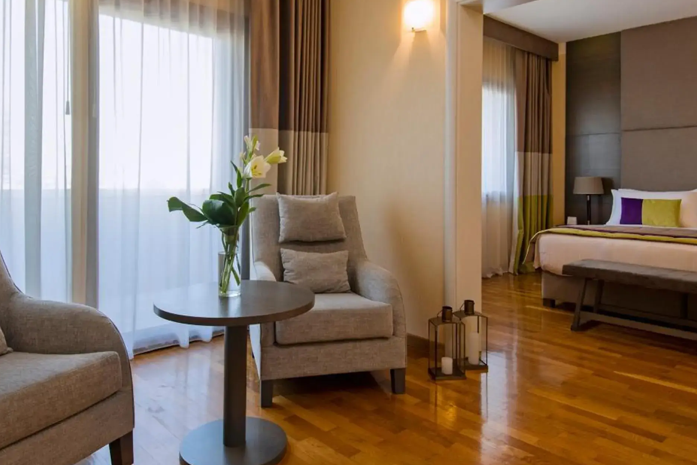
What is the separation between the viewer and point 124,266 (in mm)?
3167

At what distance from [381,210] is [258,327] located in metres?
1.40

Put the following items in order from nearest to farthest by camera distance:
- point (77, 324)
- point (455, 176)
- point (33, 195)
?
point (77, 324) → point (33, 195) → point (455, 176)

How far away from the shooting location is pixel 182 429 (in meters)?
2.43

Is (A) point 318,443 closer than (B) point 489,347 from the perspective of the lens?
Yes

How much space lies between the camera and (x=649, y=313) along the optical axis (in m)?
4.13

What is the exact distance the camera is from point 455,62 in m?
3.16

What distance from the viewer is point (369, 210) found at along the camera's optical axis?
383cm

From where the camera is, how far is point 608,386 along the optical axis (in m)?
3.00

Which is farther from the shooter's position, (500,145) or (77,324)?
(500,145)

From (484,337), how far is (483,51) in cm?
363

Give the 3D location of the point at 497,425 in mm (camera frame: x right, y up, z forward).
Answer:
(664, -855, 2521)

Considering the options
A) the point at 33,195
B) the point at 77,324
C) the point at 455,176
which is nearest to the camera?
the point at 77,324

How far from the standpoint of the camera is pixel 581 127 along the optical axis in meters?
6.32

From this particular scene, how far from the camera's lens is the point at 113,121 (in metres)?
3.05

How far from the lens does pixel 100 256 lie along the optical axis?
3.08 metres

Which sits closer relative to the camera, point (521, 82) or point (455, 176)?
point (455, 176)

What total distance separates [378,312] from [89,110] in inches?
76.6

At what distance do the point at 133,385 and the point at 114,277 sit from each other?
0.74 meters

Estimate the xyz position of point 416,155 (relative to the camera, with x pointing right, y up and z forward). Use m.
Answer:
(0.44, 0.51, 3.47)

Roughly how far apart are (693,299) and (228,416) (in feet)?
11.1

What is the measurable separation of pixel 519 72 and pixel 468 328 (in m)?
3.88

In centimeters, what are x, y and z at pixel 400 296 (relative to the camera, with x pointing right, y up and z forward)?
(27, -33, 290)
